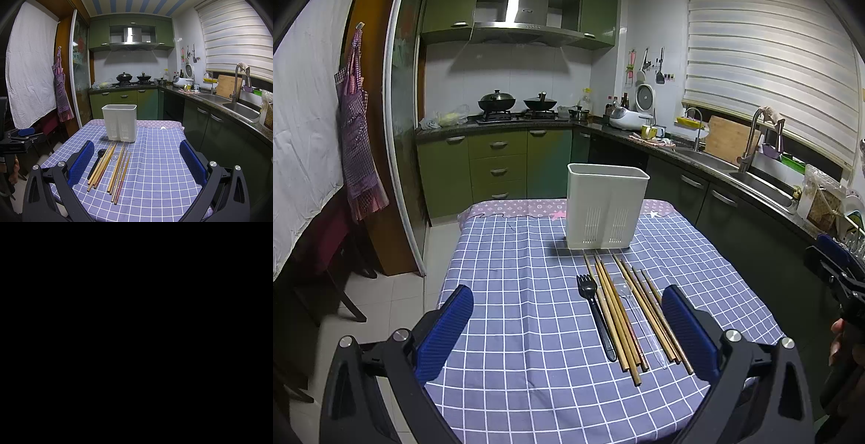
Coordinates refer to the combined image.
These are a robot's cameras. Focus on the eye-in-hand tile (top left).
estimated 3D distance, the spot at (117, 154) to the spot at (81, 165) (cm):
33.2
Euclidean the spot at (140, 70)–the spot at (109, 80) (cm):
72.6
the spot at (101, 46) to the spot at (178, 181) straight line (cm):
216.0
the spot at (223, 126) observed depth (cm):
54.2
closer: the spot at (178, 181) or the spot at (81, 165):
spot at (81, 165)
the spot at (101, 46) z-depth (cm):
163.6
